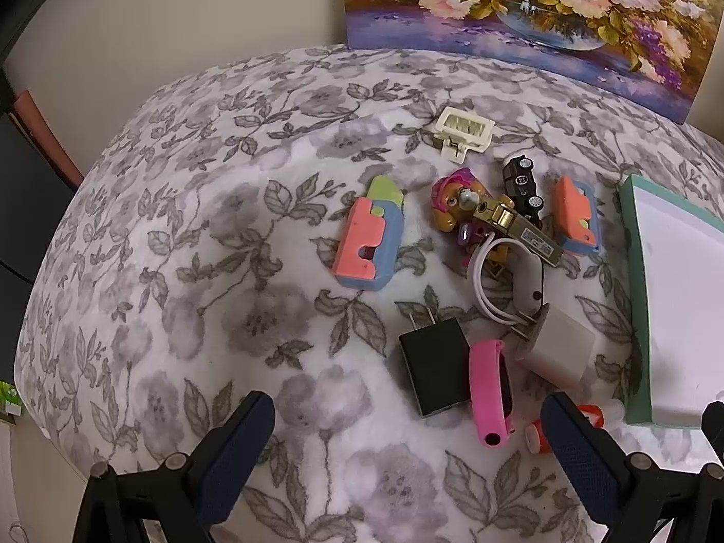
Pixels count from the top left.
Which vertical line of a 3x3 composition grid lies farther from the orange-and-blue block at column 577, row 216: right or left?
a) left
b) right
a
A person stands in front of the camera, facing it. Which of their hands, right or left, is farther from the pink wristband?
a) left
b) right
b
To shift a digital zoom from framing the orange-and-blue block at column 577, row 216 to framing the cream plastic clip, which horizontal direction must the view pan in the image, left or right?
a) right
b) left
b
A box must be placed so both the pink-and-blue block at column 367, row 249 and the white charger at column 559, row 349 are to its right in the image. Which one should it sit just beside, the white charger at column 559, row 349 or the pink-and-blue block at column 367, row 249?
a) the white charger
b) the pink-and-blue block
b
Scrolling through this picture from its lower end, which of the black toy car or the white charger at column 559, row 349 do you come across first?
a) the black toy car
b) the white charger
b
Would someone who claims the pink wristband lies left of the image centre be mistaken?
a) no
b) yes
b
